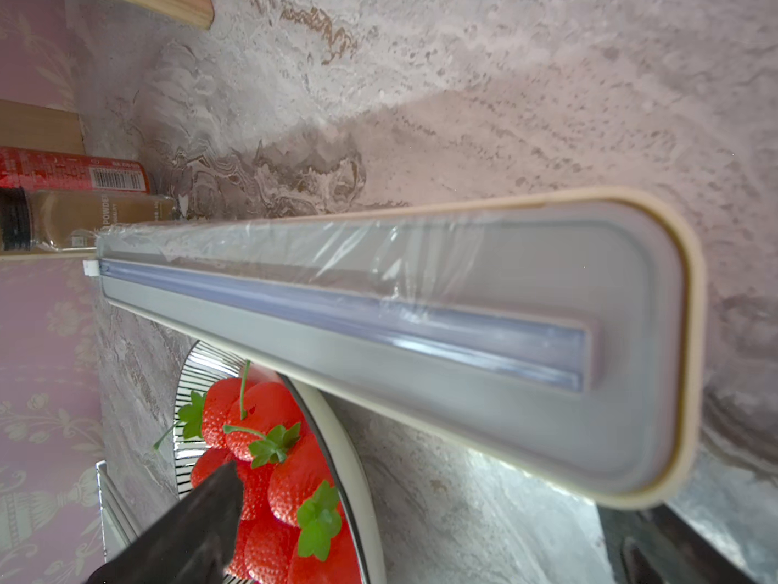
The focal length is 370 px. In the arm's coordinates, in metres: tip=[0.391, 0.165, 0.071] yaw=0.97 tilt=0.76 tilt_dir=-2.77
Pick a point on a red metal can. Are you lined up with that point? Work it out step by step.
Red metal can: at (1, 165)
Spot straight below the gripper: (512, 410)
Offset right in the image: about -0.363 m
Offset up in the image: about 0.114 m
Image right, in the arm's axes = (cos(yaw), sin(yaw)) = (cos(0.97), sin(0.97)) = (0.565, 0.825)
Image up, in the arm's axes = (-sin(yaw), cos(yaw)) = (-0.825, 0.565)
Move = offset right * image right + offset up * image up = -0.363 * (0.565, 0.825) + 0.114 * (-0.825, 0.565) = (-0.299, -0.235) m
New position = tip + move = (0.391, 0.165) + (-0.299, -0.235) = (0.092, -0.070) m
Distance to move = sqrt((-0.299)^2 + (-0.235)^2) = 0.380 m
Lined up (within 0.02 m)? 0.380 >= 0.02, so no
